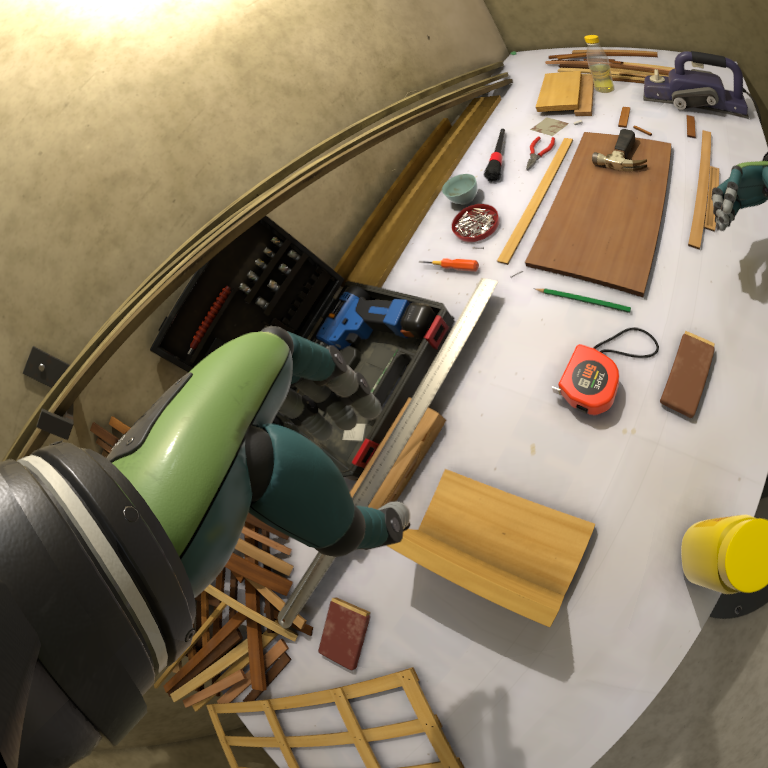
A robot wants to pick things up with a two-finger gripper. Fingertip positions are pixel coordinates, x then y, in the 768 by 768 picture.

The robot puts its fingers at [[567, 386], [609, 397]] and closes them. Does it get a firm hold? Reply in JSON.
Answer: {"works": false, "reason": "too_narrow"}

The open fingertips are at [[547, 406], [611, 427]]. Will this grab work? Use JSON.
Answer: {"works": false, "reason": "slips"}

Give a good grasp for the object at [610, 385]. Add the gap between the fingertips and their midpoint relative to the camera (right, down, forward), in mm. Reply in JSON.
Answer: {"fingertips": [[562, 370], [620, 404]], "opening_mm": 90, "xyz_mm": [261, 4, 404]}

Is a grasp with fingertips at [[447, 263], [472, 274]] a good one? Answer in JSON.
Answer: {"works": false, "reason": "too_narrow"}

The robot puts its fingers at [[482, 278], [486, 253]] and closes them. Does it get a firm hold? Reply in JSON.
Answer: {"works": false, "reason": "slips"}

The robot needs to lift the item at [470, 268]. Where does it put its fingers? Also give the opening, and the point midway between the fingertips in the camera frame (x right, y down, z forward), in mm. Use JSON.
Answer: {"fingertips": [[458, 282], [461, 255]], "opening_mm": 61, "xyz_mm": [132, -200, 596]}

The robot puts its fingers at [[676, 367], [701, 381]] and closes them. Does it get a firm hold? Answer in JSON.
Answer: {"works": false, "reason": "too_narrow"}

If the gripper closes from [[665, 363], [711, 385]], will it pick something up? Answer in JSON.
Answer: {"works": true}

